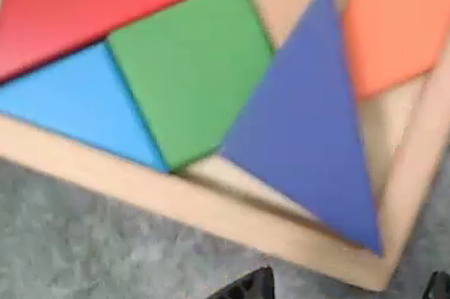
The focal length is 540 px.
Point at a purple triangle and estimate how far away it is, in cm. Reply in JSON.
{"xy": [299, 132], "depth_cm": 13.3}
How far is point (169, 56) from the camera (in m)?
0.134
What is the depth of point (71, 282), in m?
0.150
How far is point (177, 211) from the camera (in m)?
0.143
